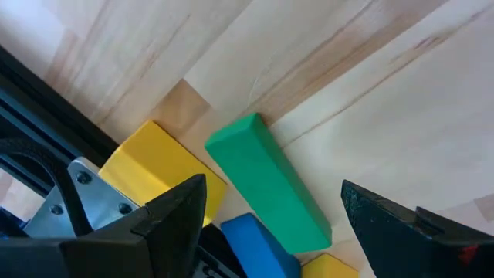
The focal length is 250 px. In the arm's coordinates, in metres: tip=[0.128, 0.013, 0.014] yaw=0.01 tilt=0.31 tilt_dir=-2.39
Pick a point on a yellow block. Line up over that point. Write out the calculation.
Yellow block: pixel (150, 164)
Where the gripper would land: (276, 165)
Error right in the picture ≈ -0.063 m
Error up in the picture ≈ -0.003 m
Picture right, in the arm's axes = (cos(yaw), sin(yaw)) = (cos(0.01), sin(0.01)) = (1.000, 0.010)
Picture up, in the arm's axes = (-sin(yaw), cos(yaw)) = (-0.010, 1.000)
Move = error right · picture right + error up · picture up = -0.063 · (1.000, 0.010) + (-0.003) · (-0.010, 1.000) = (-0.063, -0.004) m
Target = tip + move = (0.128, 0.013) + (-0.063, -0.004) = (0.065, 0.009) m
Distance to move = √((-0.063)² + (-0.004)²) = 0.063 m
Already lined up (within 0.02 m)? 0.063 ≥ 0.02, so no
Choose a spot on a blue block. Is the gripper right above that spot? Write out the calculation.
Blue block: pixel (266, 262)
Where the gripper would land: (276, 165)
Error right in the picture ≈ -0.003 m
Error up in the picture ≈ -0.082 m
Picture right, in the arm's axes = (cos(yaw), sin(yaw)) = (cos(0.01), sin(0.01)) = (1.000, 0.010)
Picture up, in the arm's axes = (-sin(yaw), cos(yaw)) = (-0.010, 1.000)
Move = error right · picture right + error up · picture up = -0.003 · (1.000, 0.010) + (-0.082) · (-0.010, 1.000) = (-0.002, -0.082) m
Target = tip + move = (0.128, 0.013) + (-0.002, -0.082) = (0.126, -0.069) m
Distance to move = √((-0.002)² + (-0.082)²) = 0.082 m
Lined up (within 0.02 m)? 0.082 ≥ 0.02, so no
